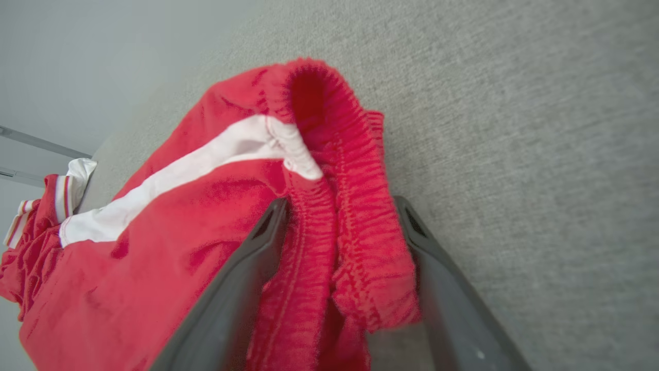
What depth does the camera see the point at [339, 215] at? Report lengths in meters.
0.087 meters
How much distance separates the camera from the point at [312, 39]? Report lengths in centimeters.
15.3 centimeters
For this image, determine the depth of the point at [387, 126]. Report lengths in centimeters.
10.5 centimeters
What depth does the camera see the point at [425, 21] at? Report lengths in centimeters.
11.1 centimeters
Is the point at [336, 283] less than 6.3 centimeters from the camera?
no
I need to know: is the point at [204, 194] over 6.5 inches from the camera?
no
